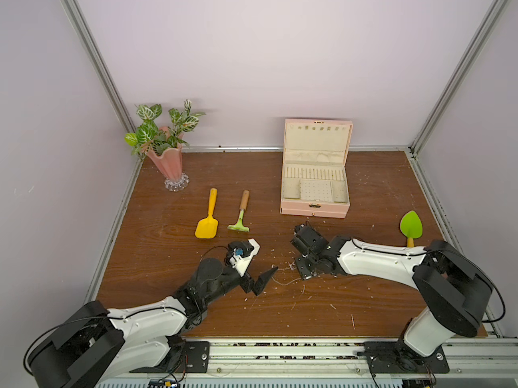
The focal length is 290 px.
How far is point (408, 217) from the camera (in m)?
1.011
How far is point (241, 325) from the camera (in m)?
0.807
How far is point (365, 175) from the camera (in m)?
1.152
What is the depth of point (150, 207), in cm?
106.9
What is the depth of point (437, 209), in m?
1.082
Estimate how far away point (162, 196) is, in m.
1.097
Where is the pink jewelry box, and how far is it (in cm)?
(315, 179), 104.9 cm
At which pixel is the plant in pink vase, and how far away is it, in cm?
(164, 145), 96.6 cm
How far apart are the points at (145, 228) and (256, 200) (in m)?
0.401
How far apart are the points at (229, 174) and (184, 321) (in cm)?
63.7
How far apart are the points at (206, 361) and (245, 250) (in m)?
0.328
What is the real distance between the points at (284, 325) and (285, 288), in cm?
10.2
